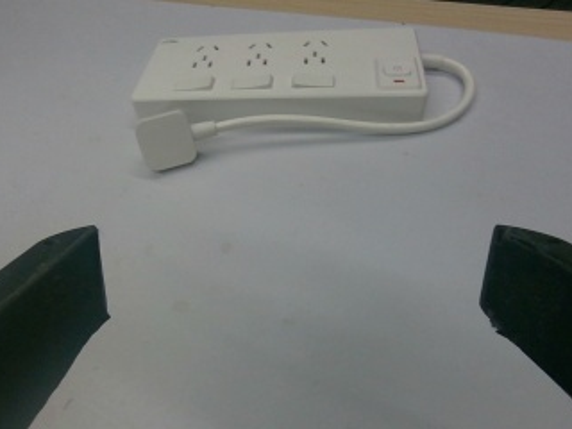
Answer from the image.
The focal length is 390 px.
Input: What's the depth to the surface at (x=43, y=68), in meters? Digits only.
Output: 0.365
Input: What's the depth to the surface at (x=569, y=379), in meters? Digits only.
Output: 0.076
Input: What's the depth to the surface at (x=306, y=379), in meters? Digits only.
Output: 0.183
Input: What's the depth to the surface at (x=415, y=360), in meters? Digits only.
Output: 0.187
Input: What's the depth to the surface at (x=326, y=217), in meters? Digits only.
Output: 0.239
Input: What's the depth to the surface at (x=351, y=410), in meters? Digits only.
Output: 0.175
